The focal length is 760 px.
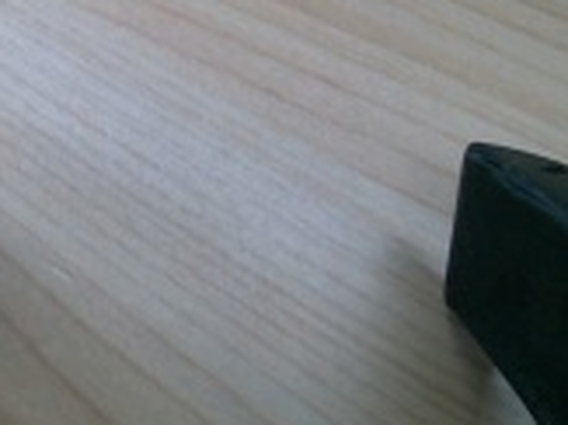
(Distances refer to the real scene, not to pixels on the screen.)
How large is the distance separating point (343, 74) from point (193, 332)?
0.161 feet

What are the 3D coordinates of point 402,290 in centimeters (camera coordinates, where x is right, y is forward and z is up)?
(1.6, 11.3, -1.1)

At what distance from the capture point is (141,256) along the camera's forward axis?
10.8 cm

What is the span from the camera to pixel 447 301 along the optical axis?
115mm

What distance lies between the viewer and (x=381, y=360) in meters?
0.109

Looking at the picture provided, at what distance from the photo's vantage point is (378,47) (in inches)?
5.09

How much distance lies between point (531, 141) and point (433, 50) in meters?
0.021

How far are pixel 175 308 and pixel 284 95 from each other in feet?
0.128

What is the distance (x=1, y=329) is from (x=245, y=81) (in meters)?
0.054

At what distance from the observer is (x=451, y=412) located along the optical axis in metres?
0.108

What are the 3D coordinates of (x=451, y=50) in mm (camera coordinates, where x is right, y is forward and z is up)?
(27, 131, 27)

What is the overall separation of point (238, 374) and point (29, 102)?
0.171ft

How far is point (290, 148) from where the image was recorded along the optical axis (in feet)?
0.391

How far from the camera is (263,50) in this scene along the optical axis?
0.412ft

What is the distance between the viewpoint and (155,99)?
0.118m

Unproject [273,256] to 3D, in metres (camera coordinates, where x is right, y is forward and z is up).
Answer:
(-0.002, 0.112, -0.006)

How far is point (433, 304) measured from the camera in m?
0.113
